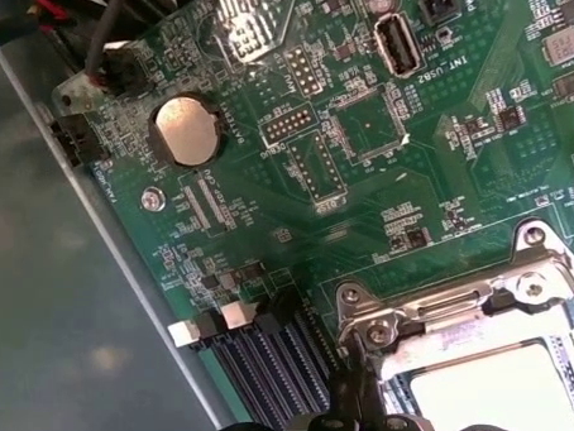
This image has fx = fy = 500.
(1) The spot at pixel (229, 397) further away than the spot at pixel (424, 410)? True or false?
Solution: true
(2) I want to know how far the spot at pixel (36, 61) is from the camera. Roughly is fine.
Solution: 0.16 metres
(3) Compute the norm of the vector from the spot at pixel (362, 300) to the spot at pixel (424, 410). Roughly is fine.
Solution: 0.04 metres
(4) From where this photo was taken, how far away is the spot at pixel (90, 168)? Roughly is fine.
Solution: 0.17 metres
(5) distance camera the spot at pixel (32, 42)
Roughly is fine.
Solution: 0.16 metres
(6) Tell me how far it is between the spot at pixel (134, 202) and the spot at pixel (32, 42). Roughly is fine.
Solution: 0.06 metres
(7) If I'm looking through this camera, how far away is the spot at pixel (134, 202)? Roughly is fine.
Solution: 0.17 metres
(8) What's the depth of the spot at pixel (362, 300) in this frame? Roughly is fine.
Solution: 0.15 metres
